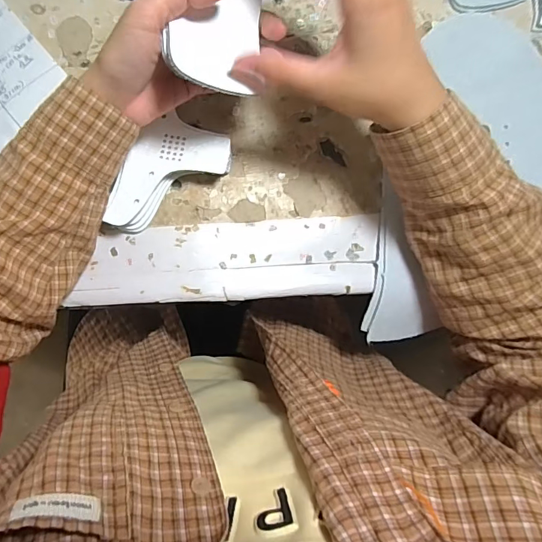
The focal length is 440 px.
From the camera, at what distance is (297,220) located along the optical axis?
357mm

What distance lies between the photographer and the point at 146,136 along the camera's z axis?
1.039 ft

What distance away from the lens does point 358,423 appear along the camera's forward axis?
25.7cm

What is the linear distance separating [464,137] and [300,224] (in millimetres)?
128

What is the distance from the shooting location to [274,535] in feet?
0.70

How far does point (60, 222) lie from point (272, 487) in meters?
0.20

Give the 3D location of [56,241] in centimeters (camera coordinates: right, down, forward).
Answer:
(-15.0, -2.1, 28.1)

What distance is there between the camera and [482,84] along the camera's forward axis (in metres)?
0.38

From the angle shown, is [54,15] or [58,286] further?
[54,15]

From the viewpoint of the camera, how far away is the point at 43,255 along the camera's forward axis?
27.8cm

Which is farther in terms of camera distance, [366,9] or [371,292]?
[371,292]

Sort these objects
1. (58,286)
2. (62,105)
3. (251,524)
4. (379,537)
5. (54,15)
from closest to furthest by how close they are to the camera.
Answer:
1. (379,537)
2. (251,524)
3. (62,105)
4. (58,286)
5. (54,15)

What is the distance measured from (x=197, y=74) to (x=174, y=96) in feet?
0.17

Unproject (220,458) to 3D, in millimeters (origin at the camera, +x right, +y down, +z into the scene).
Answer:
(-32, 108, 260)

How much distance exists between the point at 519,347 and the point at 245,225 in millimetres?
205

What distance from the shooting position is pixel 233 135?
1.153ft

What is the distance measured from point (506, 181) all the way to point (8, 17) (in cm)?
39.2

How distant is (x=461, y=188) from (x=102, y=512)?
0.870ft

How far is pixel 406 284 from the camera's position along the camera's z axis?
365 mm

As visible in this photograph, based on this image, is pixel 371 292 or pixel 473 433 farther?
pixel 371 292

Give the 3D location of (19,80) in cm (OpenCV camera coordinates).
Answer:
(-20.7, -15.7, 31.8)

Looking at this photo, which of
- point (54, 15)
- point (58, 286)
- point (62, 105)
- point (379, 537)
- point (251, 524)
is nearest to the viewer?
point (379, 537)

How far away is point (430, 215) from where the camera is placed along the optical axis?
12.56 inches
